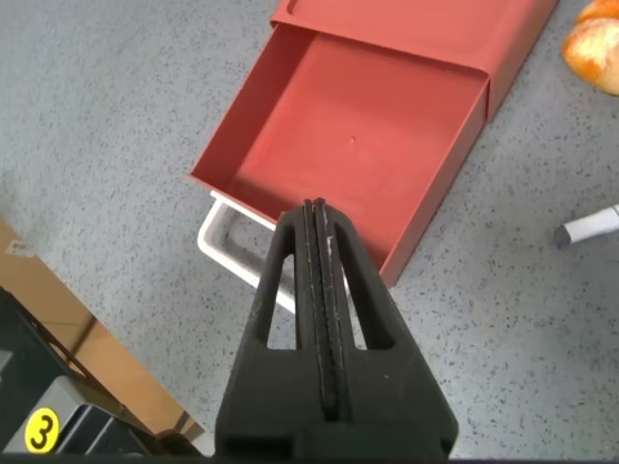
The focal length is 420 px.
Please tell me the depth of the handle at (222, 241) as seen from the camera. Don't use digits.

Sixteen inches.

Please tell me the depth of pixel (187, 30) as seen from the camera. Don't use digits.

Twenty inches.

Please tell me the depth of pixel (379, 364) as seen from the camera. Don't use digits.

Three inches.

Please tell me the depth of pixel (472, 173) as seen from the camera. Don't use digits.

Fourteen inches.

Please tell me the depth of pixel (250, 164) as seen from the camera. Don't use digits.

Seventeen inches.

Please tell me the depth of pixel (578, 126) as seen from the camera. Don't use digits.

Thirteen inches.

